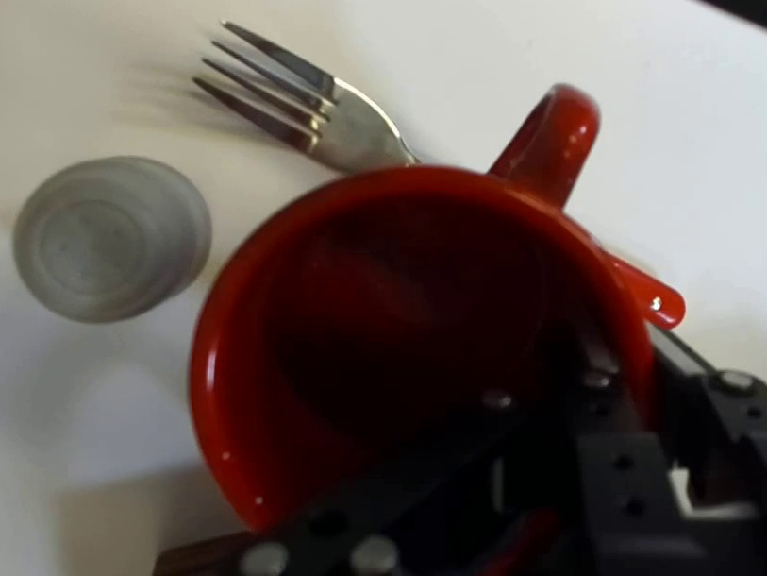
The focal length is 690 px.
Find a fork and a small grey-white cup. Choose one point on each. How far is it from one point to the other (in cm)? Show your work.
Fork: pixel (318, 116), depth ~ 22.8 cm
Small grey-white cup: pixel (112, 225), depth ~ 15.1 cm
Gap across the image ~ 5.0 cm
Depth gap = 22.8 - 15.1 = 7.7 cm
Straight-line distance = sqrt(gap across the image**2 + depth gap**2) = sqrt(5.0**2 + 7.7**2) = 9.2 cm
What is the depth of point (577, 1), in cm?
26.2
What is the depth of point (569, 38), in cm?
26.1
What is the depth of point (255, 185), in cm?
22.6
